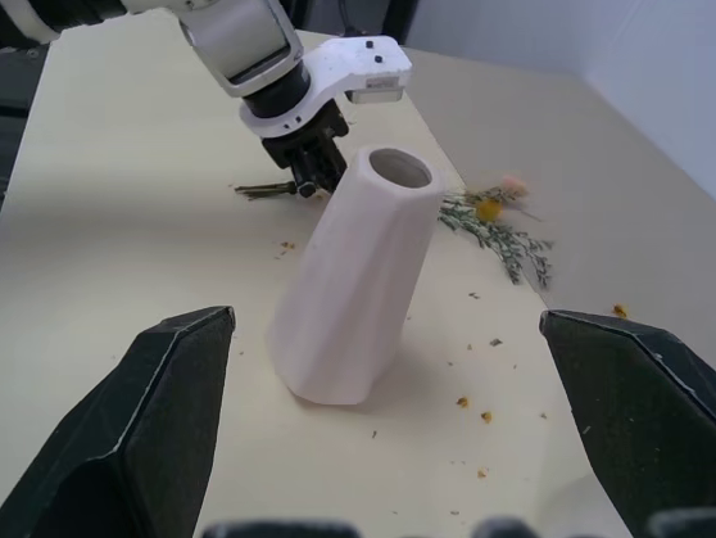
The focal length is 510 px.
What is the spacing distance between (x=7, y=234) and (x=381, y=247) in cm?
26.4

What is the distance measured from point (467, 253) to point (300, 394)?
0.725 feet

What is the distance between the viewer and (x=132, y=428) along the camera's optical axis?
59mm

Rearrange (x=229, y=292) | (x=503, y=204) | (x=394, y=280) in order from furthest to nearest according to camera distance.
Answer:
1. (x=503, y=204)
2. (x=229, y=292)
3. (x=394, y=280)

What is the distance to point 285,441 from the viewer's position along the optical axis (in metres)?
0.282

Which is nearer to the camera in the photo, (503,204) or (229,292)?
(229,292)

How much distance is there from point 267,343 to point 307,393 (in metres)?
0.052

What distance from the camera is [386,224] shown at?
228 millimetres

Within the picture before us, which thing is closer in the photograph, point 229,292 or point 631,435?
point 631,435

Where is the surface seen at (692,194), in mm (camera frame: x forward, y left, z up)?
(674, -445, 99)

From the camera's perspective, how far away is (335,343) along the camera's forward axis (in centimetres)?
26.3

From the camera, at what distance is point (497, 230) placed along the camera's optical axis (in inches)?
18.67

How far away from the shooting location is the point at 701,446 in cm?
6.3

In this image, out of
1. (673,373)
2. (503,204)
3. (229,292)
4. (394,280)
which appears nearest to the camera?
(673,373)

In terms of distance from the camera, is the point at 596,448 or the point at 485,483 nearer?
the point at 596,448

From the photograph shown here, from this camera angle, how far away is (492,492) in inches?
11.75

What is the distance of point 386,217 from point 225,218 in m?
0.204

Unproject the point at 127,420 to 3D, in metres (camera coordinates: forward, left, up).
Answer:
(0.060, 0.028, -0.018)

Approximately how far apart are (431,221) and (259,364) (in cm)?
14.3

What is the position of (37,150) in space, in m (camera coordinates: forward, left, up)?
(0.397, 0.255, 0.094)

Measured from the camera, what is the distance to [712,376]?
6.8 centimetres

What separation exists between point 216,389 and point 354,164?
0.158 meters

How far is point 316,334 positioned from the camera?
26.5cm
